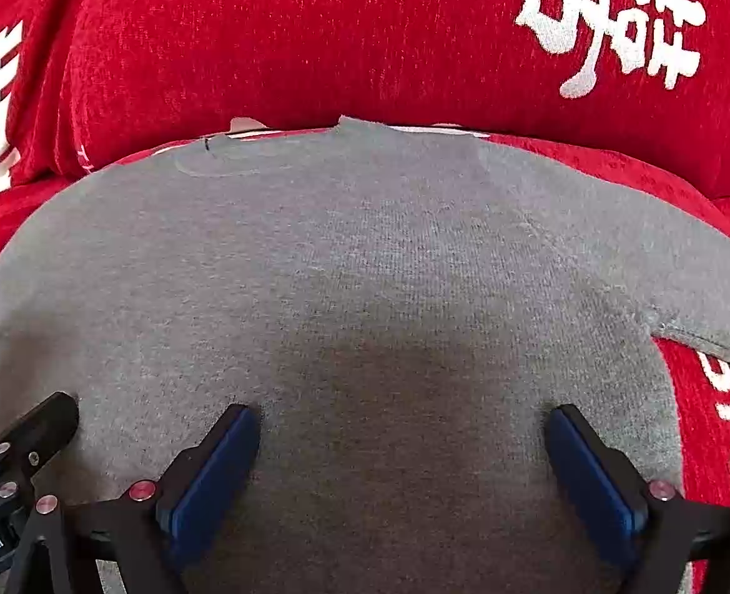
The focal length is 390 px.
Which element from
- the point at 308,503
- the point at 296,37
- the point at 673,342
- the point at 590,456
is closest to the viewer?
the point at 590,456

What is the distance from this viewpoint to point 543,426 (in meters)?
0.106

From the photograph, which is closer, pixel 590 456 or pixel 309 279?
pixel 590 456

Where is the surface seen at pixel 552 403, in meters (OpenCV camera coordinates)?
(0.060, 0.035, 0.111)

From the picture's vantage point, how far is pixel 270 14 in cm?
24.6

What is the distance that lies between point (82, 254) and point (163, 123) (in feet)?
0.680

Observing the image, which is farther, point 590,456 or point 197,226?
point 197,226

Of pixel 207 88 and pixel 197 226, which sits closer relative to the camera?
pixel 197 226

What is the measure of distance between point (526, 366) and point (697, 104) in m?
0.347

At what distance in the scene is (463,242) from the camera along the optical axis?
0.570 feet

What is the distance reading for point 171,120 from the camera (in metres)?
0.332

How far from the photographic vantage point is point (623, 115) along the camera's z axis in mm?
260

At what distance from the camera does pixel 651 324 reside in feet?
0.415

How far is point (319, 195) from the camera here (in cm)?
21.5

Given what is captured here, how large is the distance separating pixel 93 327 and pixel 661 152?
46.9 cm

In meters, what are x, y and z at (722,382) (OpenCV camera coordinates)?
(0.155, 0.037, 0.110)

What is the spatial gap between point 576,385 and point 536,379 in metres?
0.015

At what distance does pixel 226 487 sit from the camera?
3.42 inches

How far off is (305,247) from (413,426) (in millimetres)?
100

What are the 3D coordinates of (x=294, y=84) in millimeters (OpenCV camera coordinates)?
(-65, -184, 294)

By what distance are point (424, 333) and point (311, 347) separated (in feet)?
0.133

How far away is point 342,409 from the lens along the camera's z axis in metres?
0.118

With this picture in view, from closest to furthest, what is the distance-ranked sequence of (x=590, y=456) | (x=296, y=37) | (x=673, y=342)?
1. (x=590, y=456)
2. (x=673, y=342)
3. (x=296, y=37)
